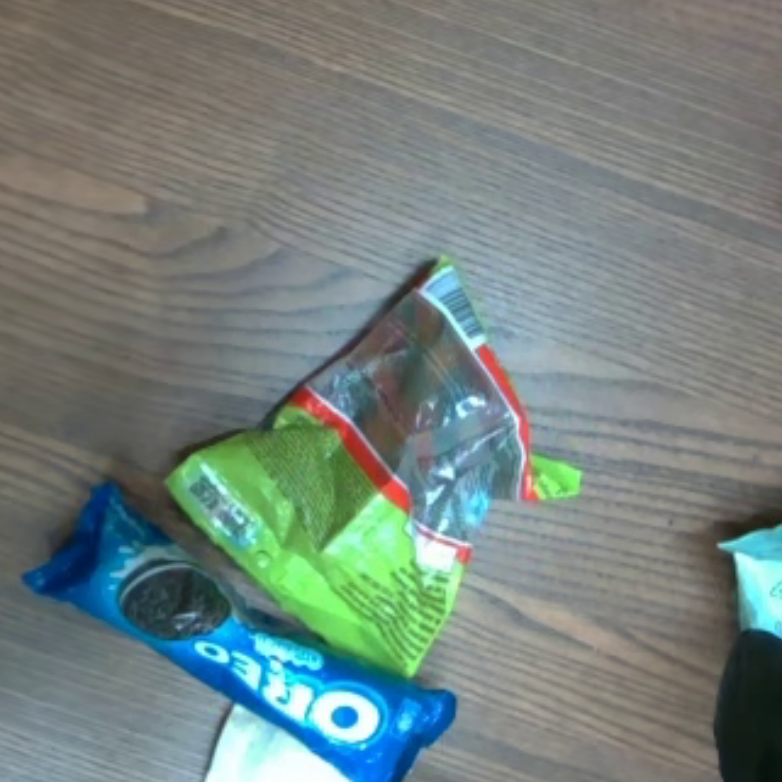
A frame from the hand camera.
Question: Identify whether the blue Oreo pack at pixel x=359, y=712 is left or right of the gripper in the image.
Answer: For the blue Oreo pack at pixel x=359, y=712, it's right.

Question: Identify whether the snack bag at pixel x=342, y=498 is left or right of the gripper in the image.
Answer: For the snack bag at pixel x=342, y=498, it's right.

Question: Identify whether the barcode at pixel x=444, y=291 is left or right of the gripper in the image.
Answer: For the barcode at pixel x=444, y=291, it's right.

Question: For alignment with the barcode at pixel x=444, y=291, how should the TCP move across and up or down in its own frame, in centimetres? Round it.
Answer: The alignment correction needed for the barcode at pixel x=444, y=291 in the gripper's frame is 7cm right and 4cm down.

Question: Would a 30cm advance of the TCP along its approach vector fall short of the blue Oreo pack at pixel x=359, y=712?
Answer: No

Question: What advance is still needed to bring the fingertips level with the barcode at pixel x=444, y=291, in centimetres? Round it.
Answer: 27cm along the approach axis.

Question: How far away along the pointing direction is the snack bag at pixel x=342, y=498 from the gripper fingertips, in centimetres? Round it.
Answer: 22cm in the pointing direction.

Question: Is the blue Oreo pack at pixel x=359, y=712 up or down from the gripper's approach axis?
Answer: To aim directly at the blue Oreo pack at pixel x=359, y=712, the end effector must shift, in its own frame, down.

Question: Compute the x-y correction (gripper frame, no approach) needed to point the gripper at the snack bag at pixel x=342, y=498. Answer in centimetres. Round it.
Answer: The sideways and vertical offset from the gripper's axis to the snack bag at pixel x=342, y=498 is 2cm right and 12cm down.

